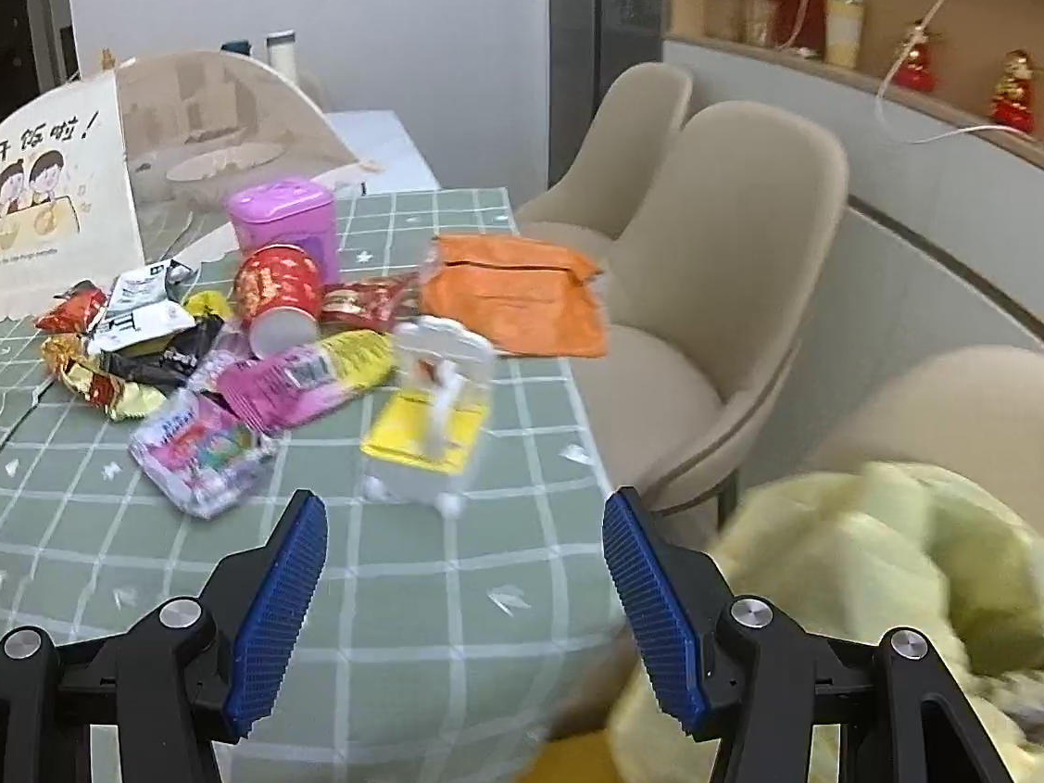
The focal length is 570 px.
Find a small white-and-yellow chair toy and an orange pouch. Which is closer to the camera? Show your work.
Small white-and-yellow chair toy: at (436, 403), depth ~ 28.0 cm
Orange pouch: at (515, 292), depth ~ 42.9 cm
Comparison: 28.0 < 42.9
Closer to the camera: small white-and-yellow chair toy
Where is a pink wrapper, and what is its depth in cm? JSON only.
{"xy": [200, 449], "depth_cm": 32.3}
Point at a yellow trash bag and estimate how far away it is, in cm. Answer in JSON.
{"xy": [918, 570], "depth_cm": 16.7}
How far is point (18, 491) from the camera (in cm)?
29.9
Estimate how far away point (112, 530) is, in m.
0.280
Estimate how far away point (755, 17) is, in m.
1.018
